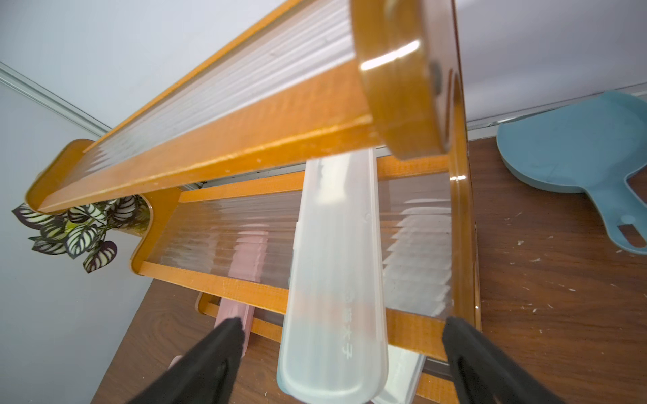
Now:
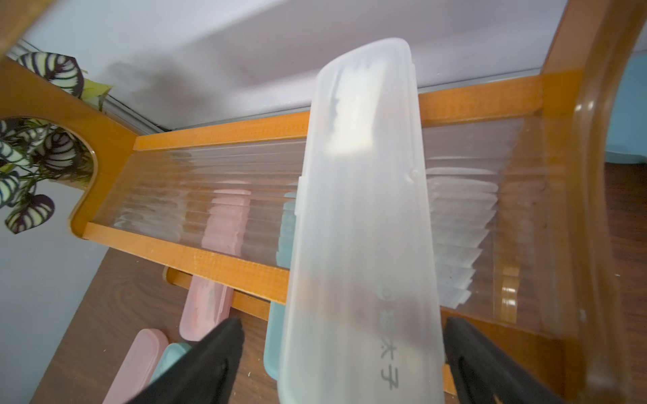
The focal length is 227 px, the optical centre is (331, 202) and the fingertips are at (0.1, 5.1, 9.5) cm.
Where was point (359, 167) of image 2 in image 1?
[336, 213]
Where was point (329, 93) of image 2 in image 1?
[317, 161]
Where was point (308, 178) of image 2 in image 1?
[302, 222]
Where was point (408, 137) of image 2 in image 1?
[366, 191]
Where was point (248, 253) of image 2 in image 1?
[265, 279]
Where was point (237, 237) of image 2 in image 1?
[257, 267]
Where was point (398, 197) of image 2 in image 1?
[359, 234]
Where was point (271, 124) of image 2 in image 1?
[281, 181]
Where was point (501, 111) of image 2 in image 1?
[430, 169]
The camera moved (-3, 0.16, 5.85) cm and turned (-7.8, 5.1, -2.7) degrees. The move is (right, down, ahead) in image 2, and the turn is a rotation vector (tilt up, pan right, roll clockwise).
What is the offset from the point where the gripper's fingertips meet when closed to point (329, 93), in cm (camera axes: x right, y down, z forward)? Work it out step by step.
Same point in image 1: (317, 161)
Lens distortion: small, but non-square pixels can throw off triangulation
Depth: about 15.9 cm
Right of the camera: about -0.2 cm
Down from the camera: about -7.2 cm
From the fingertips = (right, down, depth) - fingertips = (-0.2, -7.2, 15.9) - (0.1, 5.1, 9.5) = (-0.3, -12.3, 6.4) cm
Would the fingertips close on that exact spot? no
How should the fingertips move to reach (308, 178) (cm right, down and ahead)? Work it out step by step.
Same point in image 1: (302, 222)
Lens distortion: small
Corrected for the turn = (302, 222) rotated by (7.8, -5.1, 2.7) degrees = (281, 189)
Disparity in x = 281 - 308 = -27 px
Pixels from centre = 281 - 331 = -50 px
Depth = (focal length * move right - pixels from centre * move ahead) / disparity = (227 * (-3) - (-50) * 5.85) / (-27) = (-681 - (-292.5)) / (-27) = -388.5 / (-27) = 14.4 cm
Right of the camera = (x - centre x) * depth / focal length = (308 - 331) * 14.4 / 227 = -1.5 cm
Down from the camera = (y - centre y) * depth / focal length = (178 - 202) * 14.4 / 227 = -1.5 cm
From the fingertips = (right, down, depth) - fingertips = (-1.5, -1.5, 14.4) - (0.1, 5.1, 9.5) = (-1.6, -6.6, 4.9) cm
Would the fingertips close on that exact spot? no
